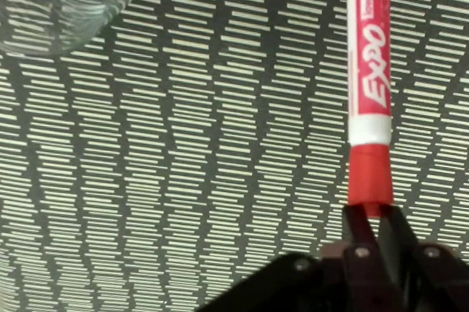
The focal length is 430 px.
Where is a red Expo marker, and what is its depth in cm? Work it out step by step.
Pixel: (369, 69)
Opposite edges: (348, 96), (390, 96)
Apparent size = 390 - 348 = 42 px
True size ~ 1.7 cm
Depth = focal length * true size / apparent size = 430 * 1.7 / 42 = 17.4 cm
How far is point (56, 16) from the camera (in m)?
0.27
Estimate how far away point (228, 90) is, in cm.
31.2
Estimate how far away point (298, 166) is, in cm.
35.1
